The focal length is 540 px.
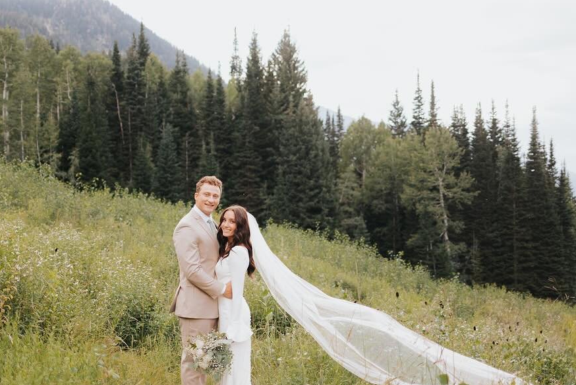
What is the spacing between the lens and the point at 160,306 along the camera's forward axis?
7.88 m

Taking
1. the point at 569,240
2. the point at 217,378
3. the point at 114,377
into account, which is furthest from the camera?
the point at 569,240

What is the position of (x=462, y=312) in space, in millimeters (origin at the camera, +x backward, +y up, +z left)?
(-16790, -3637, -5275)

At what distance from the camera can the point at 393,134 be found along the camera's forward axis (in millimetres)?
75552

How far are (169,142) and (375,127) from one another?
86.4 ft

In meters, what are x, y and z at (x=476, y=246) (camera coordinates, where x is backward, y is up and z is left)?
(-58.54, -5.74, -19.72)

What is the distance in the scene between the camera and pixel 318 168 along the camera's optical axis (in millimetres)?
48356

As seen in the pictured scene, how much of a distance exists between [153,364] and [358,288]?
8.98 meters

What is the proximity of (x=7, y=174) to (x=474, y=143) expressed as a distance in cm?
6043

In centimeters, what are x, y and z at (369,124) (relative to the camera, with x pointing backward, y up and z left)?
(-6621, 814, -965)

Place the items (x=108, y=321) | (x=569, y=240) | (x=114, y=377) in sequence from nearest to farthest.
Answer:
(x=114, y=377) → (x=108, y=321) → (x=569, y=240)

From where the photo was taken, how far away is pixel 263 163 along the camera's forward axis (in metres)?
54.8

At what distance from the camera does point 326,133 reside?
257 ft

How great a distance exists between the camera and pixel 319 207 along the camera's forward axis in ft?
158

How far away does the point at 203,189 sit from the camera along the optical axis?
5.55 meters

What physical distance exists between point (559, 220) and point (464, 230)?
9002 millimetres

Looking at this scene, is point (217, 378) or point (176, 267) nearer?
point (217, 378)

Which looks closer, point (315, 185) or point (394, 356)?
point (394, 356)

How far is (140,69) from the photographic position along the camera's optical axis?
61527mm

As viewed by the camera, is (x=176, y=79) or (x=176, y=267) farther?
(x=176, y=79)

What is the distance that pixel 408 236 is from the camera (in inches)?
2268

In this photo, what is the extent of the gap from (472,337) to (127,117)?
5612cm

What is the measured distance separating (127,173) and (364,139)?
2735 centimetres
